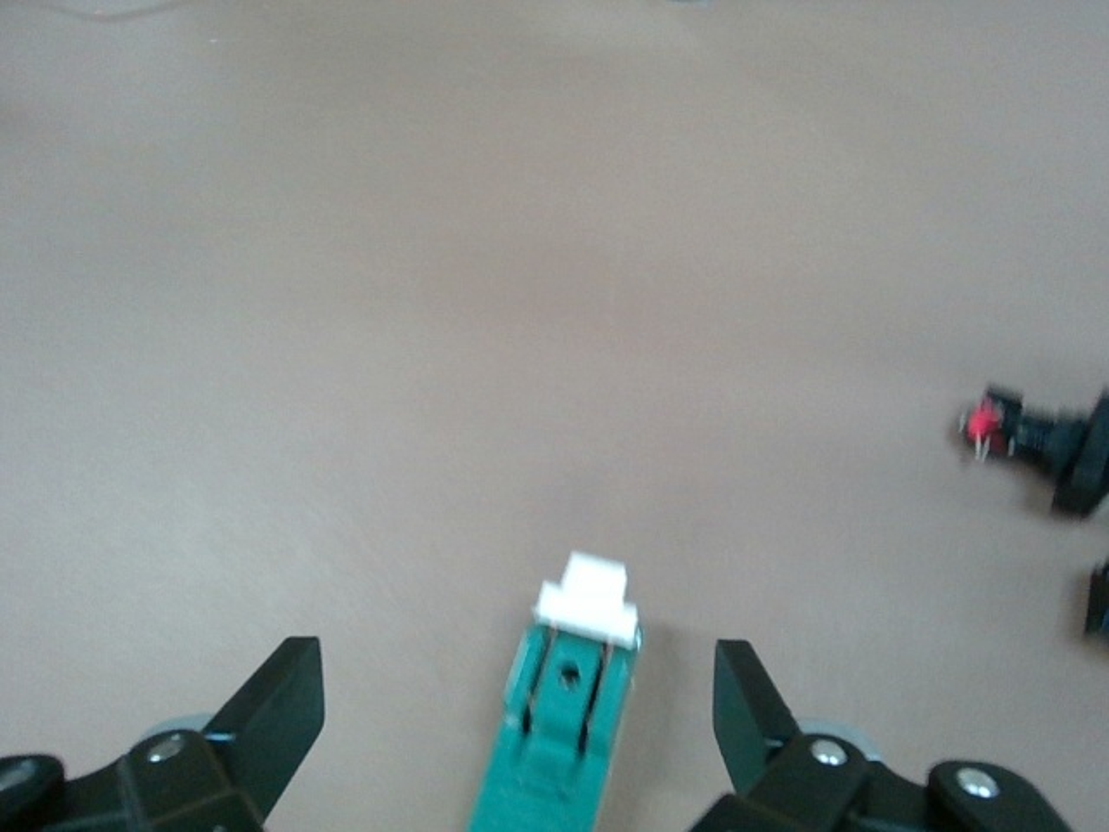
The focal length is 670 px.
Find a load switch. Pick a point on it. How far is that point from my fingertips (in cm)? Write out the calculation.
Where the fingertips would meet: at (517, 677), depth ≈ 16.4 cm
Load switch: at (569, 720), depth ≈ 23.8 cm
Ahead = object depth − fingertip depth = 23.8 − 16.4 = 7.4 cm
Right of the fingertips ≈ 1.4 cm
Down from the fingertips ≈ 4.3 cm
Distance = √(ahead² + right² + down²) = √(7.4² + 1.4² + 4.3²) = 8.7 cm
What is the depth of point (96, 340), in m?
0.408
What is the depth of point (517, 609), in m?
0.306
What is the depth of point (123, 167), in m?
0.487
